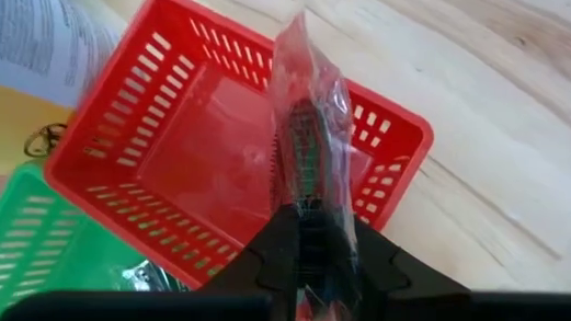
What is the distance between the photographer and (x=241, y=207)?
21.4 centimetres

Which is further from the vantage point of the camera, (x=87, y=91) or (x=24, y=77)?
(x=87, y=91)

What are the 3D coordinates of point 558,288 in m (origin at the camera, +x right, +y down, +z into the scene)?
(0.143, 0.067, 0.188)

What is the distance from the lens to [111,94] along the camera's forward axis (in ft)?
0.598

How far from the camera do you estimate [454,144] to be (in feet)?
0.666

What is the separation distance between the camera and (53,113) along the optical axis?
0.166 meters

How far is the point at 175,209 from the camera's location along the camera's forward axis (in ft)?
0.703

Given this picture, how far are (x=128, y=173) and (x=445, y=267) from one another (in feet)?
0.632

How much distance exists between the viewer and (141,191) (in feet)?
0.702

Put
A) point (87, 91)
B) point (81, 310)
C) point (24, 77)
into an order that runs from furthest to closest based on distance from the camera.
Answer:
point (87, 91), point (24, 77), point (81, 310)

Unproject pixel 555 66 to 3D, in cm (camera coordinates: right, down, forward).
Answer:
(15.0, -5.2, 19.9)

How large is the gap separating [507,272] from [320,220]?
0.152 m

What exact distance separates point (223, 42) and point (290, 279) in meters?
0.152

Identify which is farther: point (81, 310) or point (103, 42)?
point (103, 42)

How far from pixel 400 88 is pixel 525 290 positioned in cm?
12.8

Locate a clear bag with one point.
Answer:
[309, 133]

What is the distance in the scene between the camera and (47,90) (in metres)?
0.159

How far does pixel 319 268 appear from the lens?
0.095 metres
